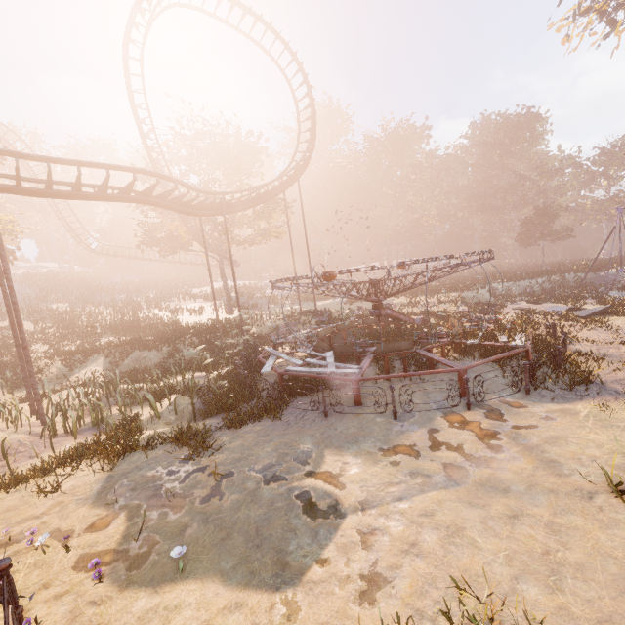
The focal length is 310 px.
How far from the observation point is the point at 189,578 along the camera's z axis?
4.58m

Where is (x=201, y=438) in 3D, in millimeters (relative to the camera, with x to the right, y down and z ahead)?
(-3076, 3509, 8672)

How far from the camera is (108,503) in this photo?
6602 millimetres

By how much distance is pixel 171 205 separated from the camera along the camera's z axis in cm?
1594

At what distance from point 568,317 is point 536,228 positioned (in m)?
37.8

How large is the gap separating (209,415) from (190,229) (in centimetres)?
2261

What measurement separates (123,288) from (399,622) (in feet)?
173

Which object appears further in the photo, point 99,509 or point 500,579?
point 99,509

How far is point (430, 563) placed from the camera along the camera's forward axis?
4242 mm

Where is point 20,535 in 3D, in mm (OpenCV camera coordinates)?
(-5627, 4293, 6012)

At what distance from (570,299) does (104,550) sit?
27.4 meters

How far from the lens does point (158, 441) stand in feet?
29.9

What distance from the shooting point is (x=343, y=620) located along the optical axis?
3.75m

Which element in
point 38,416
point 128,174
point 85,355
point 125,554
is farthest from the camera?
point 128,174

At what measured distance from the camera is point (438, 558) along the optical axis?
4305 millimetres

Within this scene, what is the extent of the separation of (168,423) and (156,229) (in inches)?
962

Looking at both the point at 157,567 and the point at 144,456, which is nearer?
the point at 157,567

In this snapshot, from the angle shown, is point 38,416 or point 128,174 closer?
point 38,416

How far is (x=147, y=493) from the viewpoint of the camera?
678 centimetres

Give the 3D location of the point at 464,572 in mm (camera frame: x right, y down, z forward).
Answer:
(1982, 3396, 4078)

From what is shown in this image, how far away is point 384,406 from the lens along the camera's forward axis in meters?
9.62

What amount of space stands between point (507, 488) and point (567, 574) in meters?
1.60

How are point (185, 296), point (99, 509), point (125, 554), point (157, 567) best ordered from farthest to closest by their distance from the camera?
point (185, 296) → point (99, 509) → point (125, 554) → point (157, 567)
